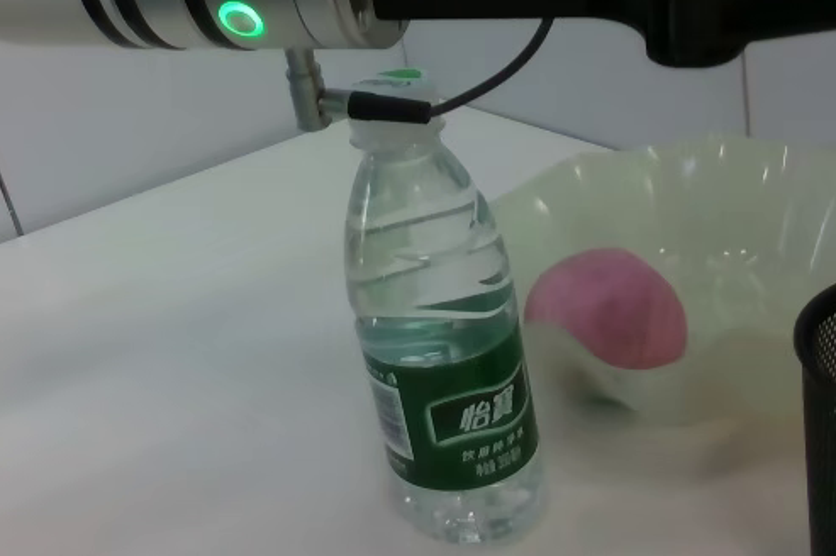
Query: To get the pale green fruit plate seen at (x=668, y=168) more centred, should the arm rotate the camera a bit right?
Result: Yes.
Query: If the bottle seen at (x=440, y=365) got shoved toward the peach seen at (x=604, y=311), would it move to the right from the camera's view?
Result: Yes.
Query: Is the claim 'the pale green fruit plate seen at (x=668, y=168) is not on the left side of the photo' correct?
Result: Yes.
